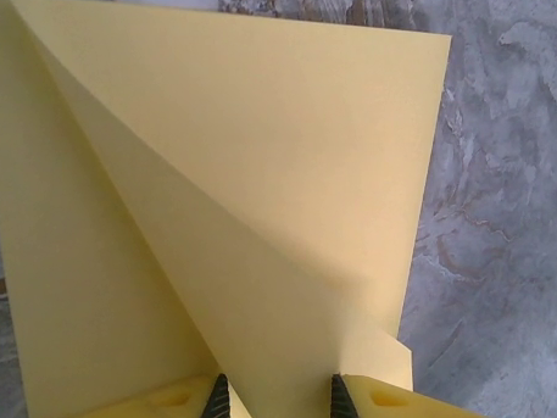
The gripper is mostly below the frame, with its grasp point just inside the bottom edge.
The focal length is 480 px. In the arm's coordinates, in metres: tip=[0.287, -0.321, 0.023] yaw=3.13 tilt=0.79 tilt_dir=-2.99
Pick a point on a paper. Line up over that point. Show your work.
Paper: pixel (209, 174)
Spot straight below the gripper: (263, 390)
Offset right in the image ≈ -0.009 m
Offset up in the image ≈ 0.045 m
Image right, in the arm's axes = (cos(yaw), sin(yaw)) = (cos(3.13), sin(3.13)) = (-1.000, 0.012)
Image up, in the arm's axes = (-sin(yaw), cos(yaw)) = (-0.012, -1.000)
Move = offset right × image right + offset up × image up = -0.009 × (-1.000, 0.012) + 0.045 × (-0.012, -1.000) = (0.008, -0.045) m
Goal = tip + move = (0.287, -0.321) + (0.008, -0.045) = (0.295, -0.366) m
Length of the move = √(0.008² + (-0.045)²) = 0.046 m
Already lined up (within 0.02 m)? 0.046 ≥ 0.02, so no
